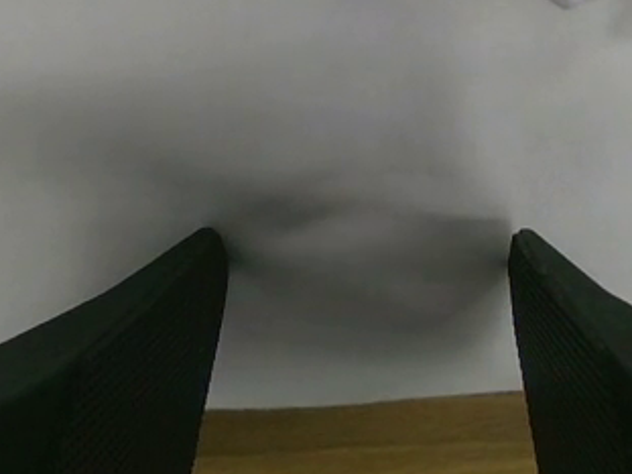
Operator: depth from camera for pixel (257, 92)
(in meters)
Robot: Roughly 0.146 m
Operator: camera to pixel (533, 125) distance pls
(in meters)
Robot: Roughly 0.154 m
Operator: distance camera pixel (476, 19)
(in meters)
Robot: Roughly 0.144 m
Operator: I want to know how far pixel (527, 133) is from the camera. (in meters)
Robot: Roughly 0.154 m
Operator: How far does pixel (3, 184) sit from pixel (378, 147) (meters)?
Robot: Roughly 0.069 m
